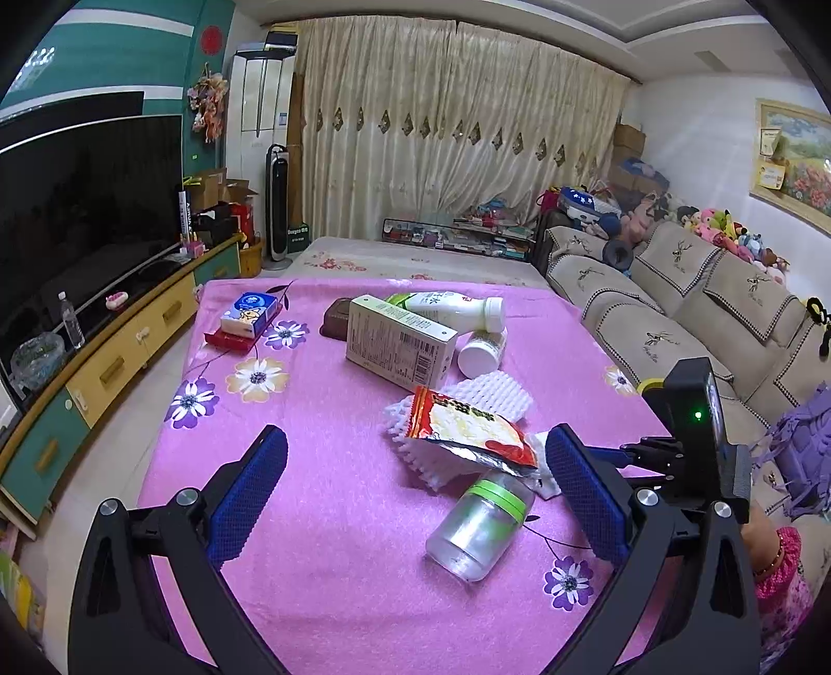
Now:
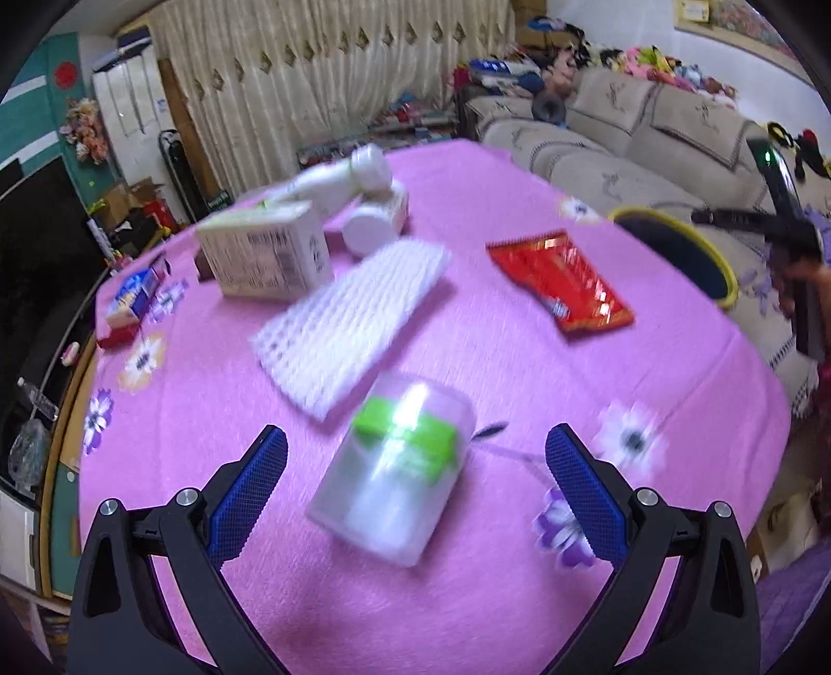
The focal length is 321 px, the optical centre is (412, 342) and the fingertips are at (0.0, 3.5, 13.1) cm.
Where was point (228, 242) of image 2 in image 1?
[380, 328]
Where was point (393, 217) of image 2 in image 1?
[499, 356]
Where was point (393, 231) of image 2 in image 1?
[496, 367]
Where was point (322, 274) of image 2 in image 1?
[442, 381]
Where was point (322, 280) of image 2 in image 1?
[440, 385]
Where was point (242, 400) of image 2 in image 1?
[364, 450]
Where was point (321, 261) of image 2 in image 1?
[445, 372]
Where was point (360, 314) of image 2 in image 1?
[469, 423]
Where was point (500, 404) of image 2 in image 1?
[538, 505]
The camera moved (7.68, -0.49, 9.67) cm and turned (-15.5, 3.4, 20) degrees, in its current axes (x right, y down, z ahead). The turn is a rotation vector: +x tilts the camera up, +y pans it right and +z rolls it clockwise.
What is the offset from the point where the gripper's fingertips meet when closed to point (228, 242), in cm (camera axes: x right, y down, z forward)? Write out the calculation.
Match in image 1: (380, 328)
Lens distortion: too large to triangulate
Depth by eye ~ 21.0 cm
Right of the camera ~ -14.2 cm
Down from the camera ~ -7.7 cm
From the fingertips = (right, down, depth) - fingertips = (-14.2, -7.7, 21.0) - (0.0, 3.5, 13.1) = (-14.2, -11.2, 7.9) cm
Is that point where the fingertips would close? no
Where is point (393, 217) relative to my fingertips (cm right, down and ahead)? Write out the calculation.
Match in image 1: (499, 356)
Lens distortion: too large to triangulate
Depth by eye ~ 25.2 cm
Right of the camera ~ -1.6 cm
Down from the camera ~ -10.4 cm
From the fingertips = (right, down, depth) - fingertips = (-1.6, -10.4, 25.2) - (0.0, 3.5, 13.1) = (-1.6, -13.9, 12.1) cm
Is that point where the fingertips would close? no
